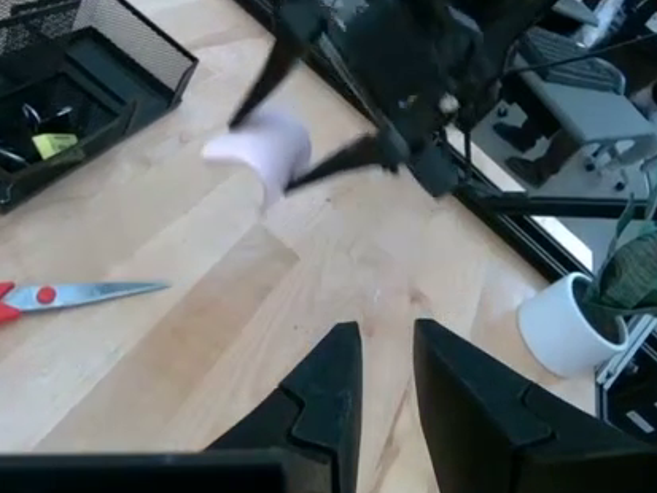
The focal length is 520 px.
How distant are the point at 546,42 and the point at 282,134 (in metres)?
0.98

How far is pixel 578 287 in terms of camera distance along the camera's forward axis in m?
0.57

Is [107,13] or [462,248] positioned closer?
[107,13]

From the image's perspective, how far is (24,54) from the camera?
0.33 metres

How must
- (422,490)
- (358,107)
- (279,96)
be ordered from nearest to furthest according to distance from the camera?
(422,490) → (279,96) → (358,107)

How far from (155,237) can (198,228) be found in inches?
1.54

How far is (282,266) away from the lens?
0.44 m

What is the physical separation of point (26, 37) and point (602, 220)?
1.978 ft

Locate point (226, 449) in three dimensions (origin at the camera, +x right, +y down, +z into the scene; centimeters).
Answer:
(-1.1, 2.3, 5.8)

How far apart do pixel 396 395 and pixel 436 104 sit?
24.7cm

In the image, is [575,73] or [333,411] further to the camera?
[575,73]

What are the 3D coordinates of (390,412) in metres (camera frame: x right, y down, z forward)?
(0.050, 0.133, 0.412)

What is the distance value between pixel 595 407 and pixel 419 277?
10.30 inches

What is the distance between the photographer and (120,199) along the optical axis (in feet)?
1.27

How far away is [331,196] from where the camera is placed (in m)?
0.53

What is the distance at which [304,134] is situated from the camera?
365 millimetres

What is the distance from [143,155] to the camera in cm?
42.4

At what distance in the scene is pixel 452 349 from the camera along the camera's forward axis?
88 mm

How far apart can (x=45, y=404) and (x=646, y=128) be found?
4.800 feet

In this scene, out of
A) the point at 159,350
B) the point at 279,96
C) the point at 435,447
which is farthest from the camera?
the point at 279,96

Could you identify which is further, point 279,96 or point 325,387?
point 279,96

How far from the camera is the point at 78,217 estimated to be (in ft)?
1.18

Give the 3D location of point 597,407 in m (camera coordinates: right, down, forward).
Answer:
(0.305, 0.184, 0.577)
